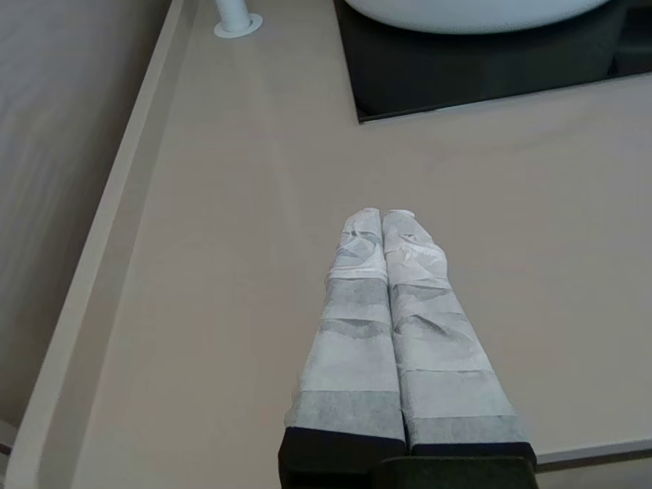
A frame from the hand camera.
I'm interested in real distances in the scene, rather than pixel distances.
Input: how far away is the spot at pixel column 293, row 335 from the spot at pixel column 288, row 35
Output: 37.4 centimetres
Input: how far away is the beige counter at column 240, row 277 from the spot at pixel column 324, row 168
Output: 11.2 centimetres
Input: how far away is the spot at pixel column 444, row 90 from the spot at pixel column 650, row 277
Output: 22.7 centimetres
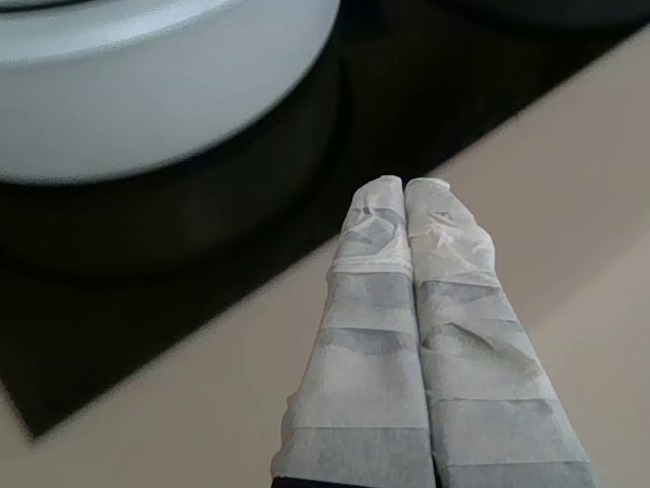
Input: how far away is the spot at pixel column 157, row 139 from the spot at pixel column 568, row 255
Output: 23.9 centimetres
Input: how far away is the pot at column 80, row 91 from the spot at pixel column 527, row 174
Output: 25.4 centimetres
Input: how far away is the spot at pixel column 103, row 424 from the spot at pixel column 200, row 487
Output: 5.7 centimetres
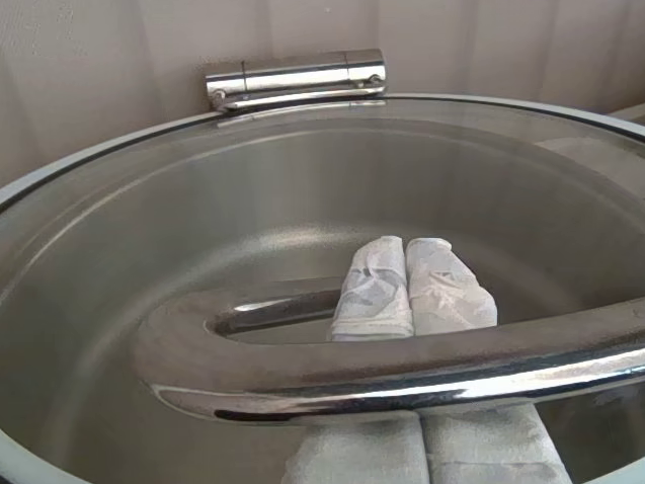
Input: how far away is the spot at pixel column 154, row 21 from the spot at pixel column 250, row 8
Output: 6.0 centimetres
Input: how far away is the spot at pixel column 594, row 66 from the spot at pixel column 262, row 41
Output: 30.0 centimetres
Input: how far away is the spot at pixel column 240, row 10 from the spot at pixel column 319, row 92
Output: 7.2 centimetres
